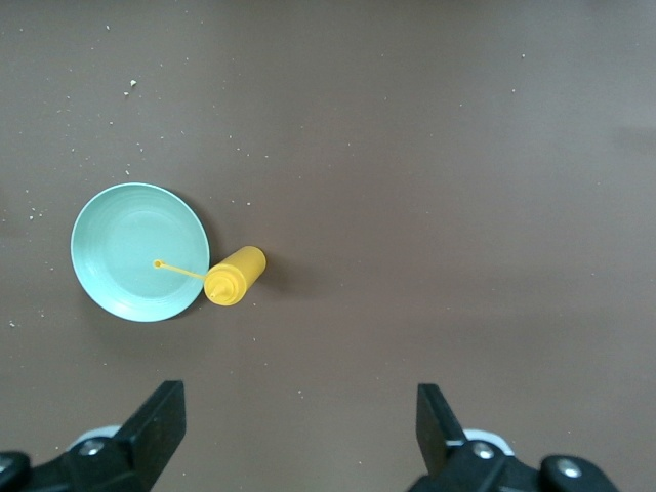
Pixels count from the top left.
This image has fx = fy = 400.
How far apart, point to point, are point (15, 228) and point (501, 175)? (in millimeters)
~706 mm
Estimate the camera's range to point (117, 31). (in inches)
21.0 in from the camera.
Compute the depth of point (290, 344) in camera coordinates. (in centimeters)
About 59.6 cm from the camera.
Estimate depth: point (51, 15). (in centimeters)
Depth: 53.3 cm.
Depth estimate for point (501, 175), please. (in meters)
Looks like 0.550 m.
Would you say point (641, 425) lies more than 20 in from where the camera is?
yes
